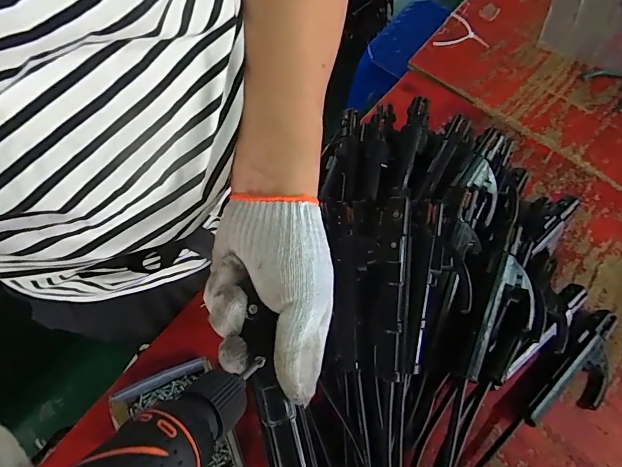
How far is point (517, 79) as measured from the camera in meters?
0.757

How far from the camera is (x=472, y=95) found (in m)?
0.739

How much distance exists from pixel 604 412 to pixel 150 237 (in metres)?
0.592

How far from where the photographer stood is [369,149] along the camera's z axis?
58.6 cm

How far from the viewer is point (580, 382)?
1.763ft

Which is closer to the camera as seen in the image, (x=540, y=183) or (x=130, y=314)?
(x=130, y=314)

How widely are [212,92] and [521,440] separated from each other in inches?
21.37

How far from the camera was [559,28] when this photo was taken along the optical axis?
0.820m

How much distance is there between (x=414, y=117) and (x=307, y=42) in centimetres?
33.0

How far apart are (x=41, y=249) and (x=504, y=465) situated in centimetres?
55.3

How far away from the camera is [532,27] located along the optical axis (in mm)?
823

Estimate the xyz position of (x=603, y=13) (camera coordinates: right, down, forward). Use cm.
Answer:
(61.0, -45.8, 84.6)

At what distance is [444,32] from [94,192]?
794mm

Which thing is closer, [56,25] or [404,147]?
[56,25]

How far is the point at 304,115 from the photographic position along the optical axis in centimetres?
28.7

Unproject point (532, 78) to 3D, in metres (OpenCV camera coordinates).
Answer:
(0.418, -0.294, 0.768)

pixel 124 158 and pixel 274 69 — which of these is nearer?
pixel 124 158

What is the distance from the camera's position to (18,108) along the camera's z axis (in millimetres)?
202

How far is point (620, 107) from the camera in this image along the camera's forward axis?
738 millimetres

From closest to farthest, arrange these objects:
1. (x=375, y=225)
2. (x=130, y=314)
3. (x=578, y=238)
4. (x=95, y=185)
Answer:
(x=95, y=185) → (x=130, y=314) → (x=375, y=225) → (x=578, y=238)

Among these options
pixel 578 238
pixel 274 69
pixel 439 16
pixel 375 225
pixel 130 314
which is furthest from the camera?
pixel 439 16

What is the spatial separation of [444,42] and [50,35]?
0.795 metres

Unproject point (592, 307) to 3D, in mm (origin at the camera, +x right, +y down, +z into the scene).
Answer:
(409, 108, 587)
